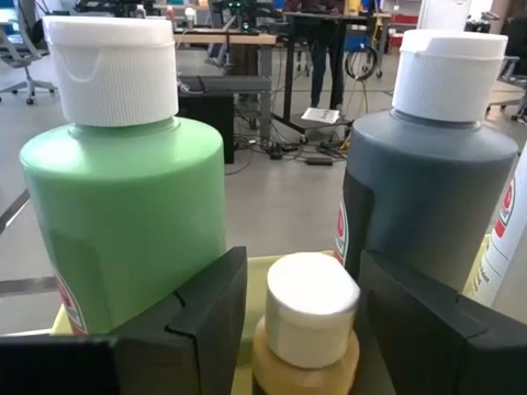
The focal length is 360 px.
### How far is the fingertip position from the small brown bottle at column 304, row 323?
Around 2.5 centimeters, I'd say.

